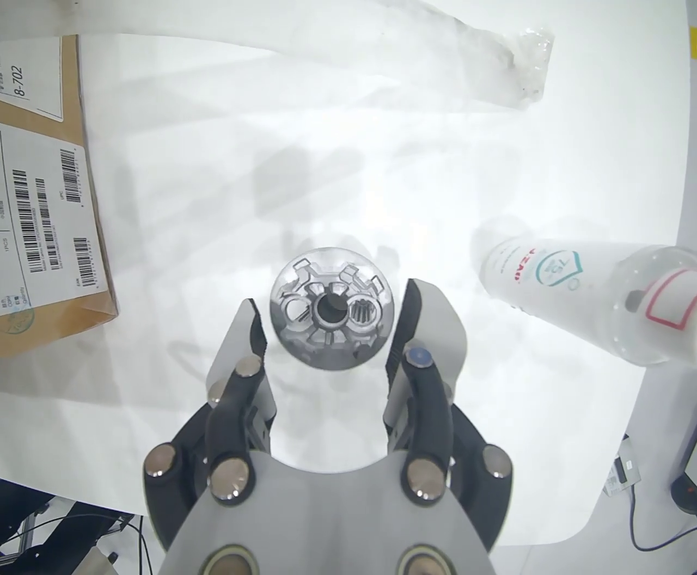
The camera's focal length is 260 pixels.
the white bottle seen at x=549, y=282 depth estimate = 4.1 inches.
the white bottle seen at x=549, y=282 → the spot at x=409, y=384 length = 3.0 inches.
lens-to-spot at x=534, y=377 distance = 6.9 inches.
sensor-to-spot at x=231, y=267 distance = 7.0 inches.
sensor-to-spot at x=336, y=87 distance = 5.7 inches.
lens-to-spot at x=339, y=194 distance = 6.3 inches.
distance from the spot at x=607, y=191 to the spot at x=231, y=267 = 9.5 inches.
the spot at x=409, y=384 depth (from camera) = 3.1 inches.
